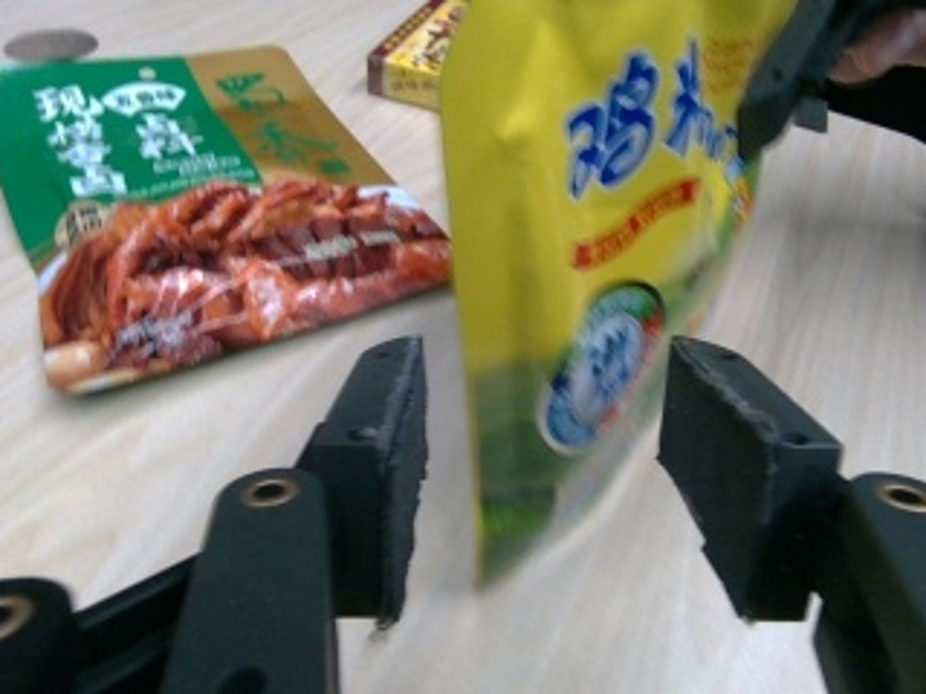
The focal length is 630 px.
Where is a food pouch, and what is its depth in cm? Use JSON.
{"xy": [221, 229], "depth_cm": 26.4}
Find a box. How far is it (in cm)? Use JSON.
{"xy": [409, 56], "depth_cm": 37.0}
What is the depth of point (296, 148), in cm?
32.0
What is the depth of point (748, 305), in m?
0.28
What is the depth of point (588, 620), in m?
0.18
